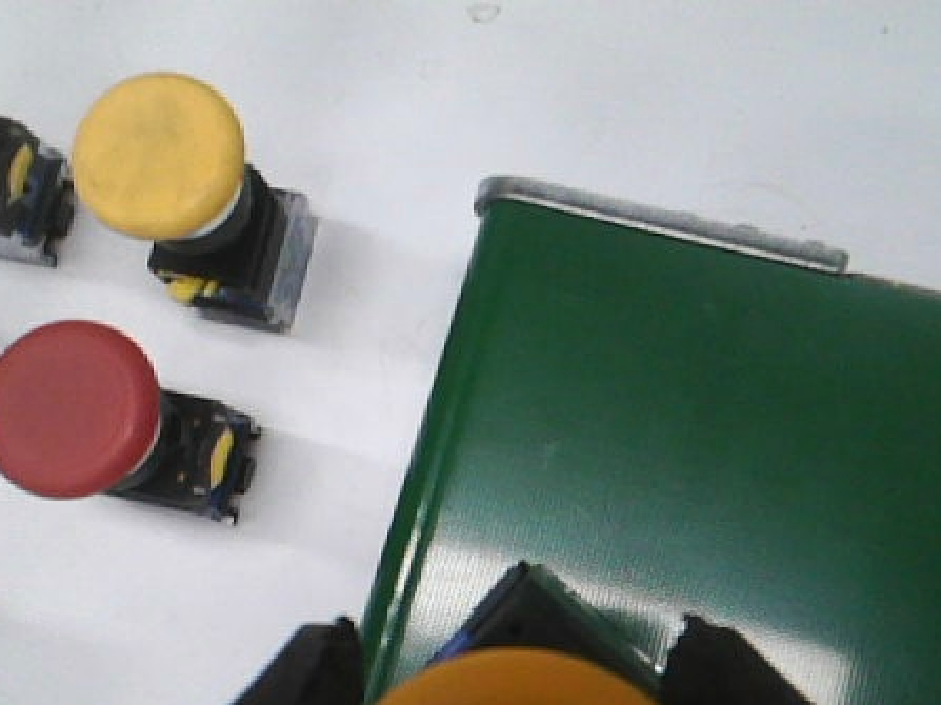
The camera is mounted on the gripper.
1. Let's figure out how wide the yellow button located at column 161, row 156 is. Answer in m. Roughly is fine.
0.04 m
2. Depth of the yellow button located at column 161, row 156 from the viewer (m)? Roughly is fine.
0.23 m
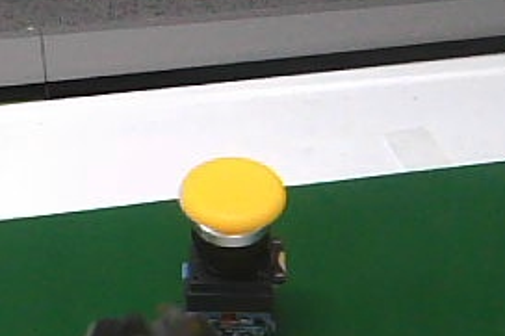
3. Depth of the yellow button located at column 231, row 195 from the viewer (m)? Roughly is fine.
0.33 m
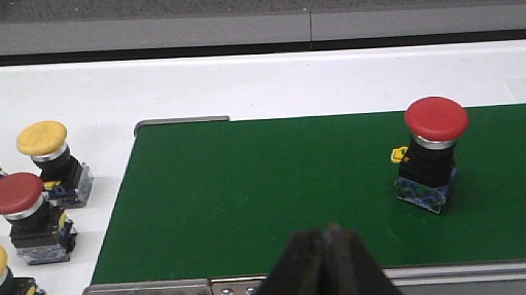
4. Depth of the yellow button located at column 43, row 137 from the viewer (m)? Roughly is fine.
0.41 m
